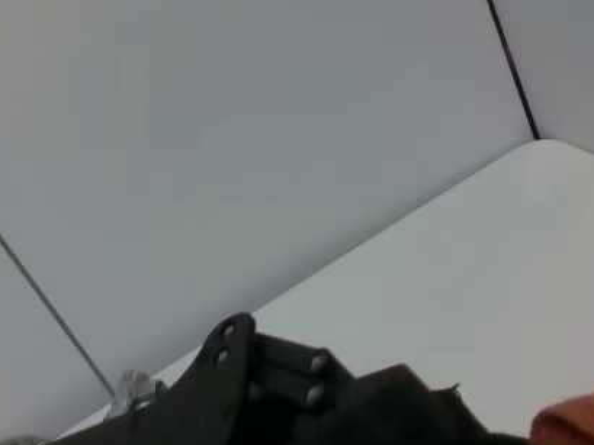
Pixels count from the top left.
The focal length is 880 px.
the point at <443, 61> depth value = 67.8 cm
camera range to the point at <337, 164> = 67.9 cm
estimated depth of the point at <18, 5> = 55.0 cm
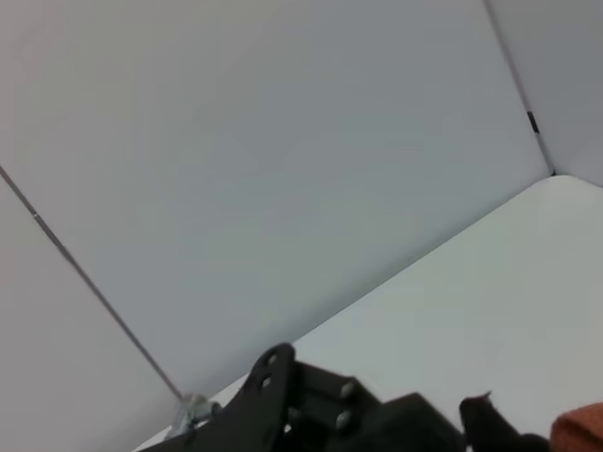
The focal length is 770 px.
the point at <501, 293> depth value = 59.7 cm
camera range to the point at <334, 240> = 67.8 cm
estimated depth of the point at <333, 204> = 66.6 cm
